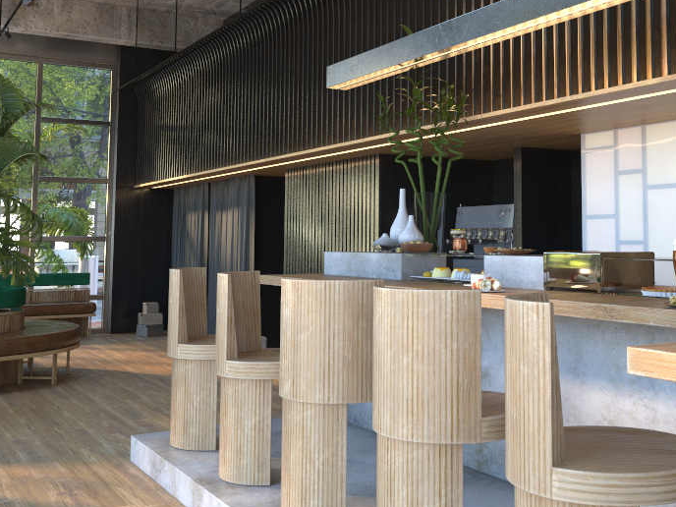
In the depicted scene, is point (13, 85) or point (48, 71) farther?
point (48, 71)

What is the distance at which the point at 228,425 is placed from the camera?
170 inches

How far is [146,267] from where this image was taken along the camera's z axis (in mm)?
12889

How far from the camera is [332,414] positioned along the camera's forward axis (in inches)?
140

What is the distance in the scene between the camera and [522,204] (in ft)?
22.5

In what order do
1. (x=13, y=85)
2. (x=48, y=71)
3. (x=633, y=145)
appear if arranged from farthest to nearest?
1. (x=48, y=71)
2. (x=13, y=85)
3. (x=633, y=145)

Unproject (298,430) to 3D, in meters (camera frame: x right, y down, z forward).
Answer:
(-0.15, 0.70, 3.62)

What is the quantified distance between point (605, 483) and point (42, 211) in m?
11.4

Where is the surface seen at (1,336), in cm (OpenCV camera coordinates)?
(-281, 68, 791)

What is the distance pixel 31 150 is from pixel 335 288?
232 inches

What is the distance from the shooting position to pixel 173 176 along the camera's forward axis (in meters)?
11.3

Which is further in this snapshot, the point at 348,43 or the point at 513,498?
the point at 348,43

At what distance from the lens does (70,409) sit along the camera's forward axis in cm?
711

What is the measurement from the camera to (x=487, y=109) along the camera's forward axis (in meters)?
5.30

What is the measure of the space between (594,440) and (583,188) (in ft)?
12.5

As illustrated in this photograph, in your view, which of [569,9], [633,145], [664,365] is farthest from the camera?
[633,145]

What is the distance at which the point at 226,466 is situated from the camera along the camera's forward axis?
14.2 feet

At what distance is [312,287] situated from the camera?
355cm

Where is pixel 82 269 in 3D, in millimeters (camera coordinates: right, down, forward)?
(-3507, 193, 12727)

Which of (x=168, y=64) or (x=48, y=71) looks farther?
(x=48, y=71)

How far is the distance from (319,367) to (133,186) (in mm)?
9755

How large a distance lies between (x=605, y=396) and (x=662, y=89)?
63.2 inches

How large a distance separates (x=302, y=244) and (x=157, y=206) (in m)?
4.56
